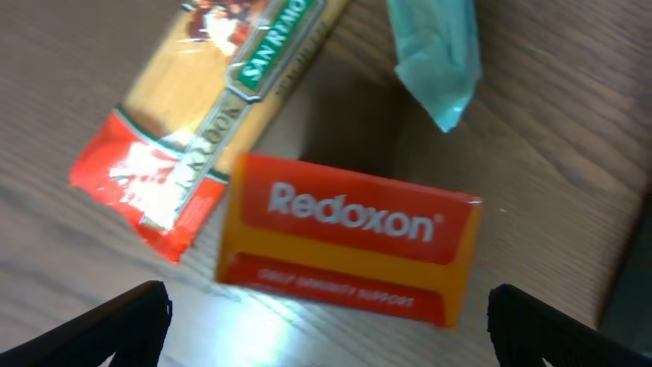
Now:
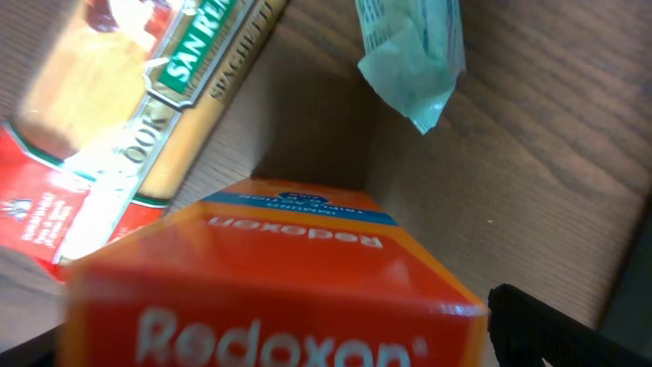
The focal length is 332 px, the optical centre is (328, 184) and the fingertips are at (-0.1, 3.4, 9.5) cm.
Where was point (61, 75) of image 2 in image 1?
[162, 74]
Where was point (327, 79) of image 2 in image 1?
[365, 84]
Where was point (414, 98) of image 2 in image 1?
[438, 99]
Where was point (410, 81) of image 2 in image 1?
[436, 83]
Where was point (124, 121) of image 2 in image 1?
[207, 110]
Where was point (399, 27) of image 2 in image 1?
[428, 41]
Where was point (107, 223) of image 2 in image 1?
[185, 192]
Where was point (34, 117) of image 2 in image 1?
[139, 104]
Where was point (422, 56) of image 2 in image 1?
[447, 63]
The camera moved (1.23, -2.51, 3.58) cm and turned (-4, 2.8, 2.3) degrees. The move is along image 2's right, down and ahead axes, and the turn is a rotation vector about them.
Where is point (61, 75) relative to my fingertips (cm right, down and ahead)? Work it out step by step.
In image 1: (162, 74)
Lens distortion: small
Corrected for the turn = (162, 74) rotated by (4, -2.8, -2.3) degrees = (131, 52)
Disparity in x = 131 − 61 = 70 px
Pixels from centre = 131 − 328 = -197 px
Depth = (focal length × move right − pixels from centre × move ahead) / disparity = (332 × 1.23 − (-197) × 3.58) / 70 = (408.36 − (-705.26)) / 70 = 1113.62 / 70 = 15.9 cm
Right of the camera ≈ -13.0 cm
Down from the camera ≈ -5.3 cm
From the fingertips = (right, down, depth) − fingertips = (-13.0, -5.3, 15.9) − (-0.1, 3.4, 9.5) = (-12.9, -8.7, 6.4) cm
Between the fingers? no
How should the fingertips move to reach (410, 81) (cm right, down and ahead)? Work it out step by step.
In image 1: (436, 83)
Lens distortion: small
Corrected for the turn = (436, 83) rotated by (4, -2.8, -2.3) degrees = (416, 55)
Disparity in y = 55 − 81 = -26 px
Pixels from centre = 55 − 184 = -129 px
Depth = (focal length × move down − pixels from centre × move ahead) / disparity = (332 × (-2.51) − (-129) × 3.58) / (-26) = (-833.32 − (-461.82)) / (-26) = -371.5 / (-26) = 14.3 cm
Right of the camera = (x − centre x) × depth / focal length = (410 − 328) × 14.3 / 332 = 3.5 cm
Down from the camera = (y − centre y) × depth / focal length = (81 − 184) × 14.3 / 332 = -4.4 cm
From the fingertips = (right, down, depth) − fingertips = (3.5, -4.4, 14.3) − (-0.1, 3.4, 9.5) = (3.6, -7.8, 4.8) cm
Between the fingers? no
